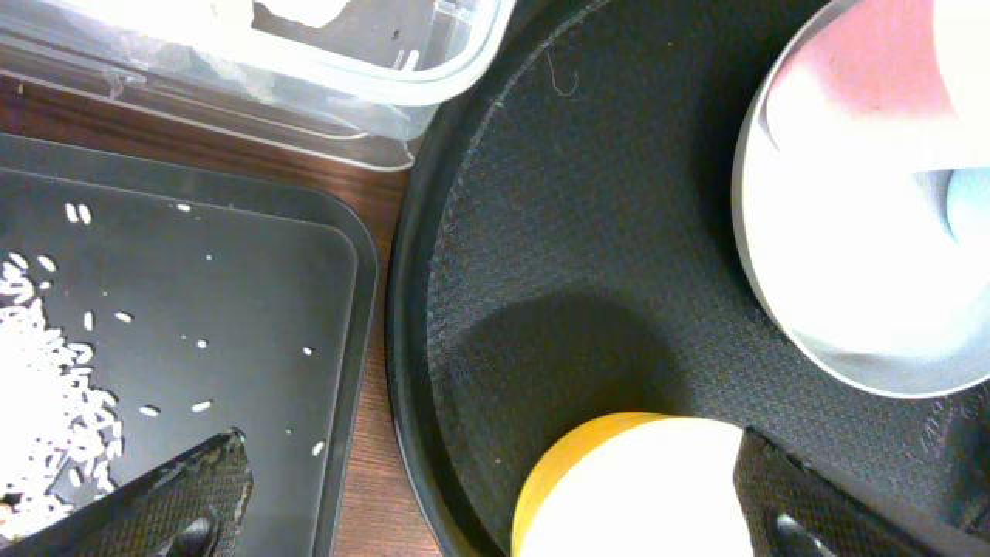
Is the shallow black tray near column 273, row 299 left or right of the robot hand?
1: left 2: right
1: left
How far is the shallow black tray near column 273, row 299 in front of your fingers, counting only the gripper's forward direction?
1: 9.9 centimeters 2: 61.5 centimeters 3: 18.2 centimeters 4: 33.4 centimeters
1: 9.9 centimeters
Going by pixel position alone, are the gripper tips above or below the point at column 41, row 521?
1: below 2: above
2: above
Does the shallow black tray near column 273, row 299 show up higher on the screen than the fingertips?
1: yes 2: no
1: yes
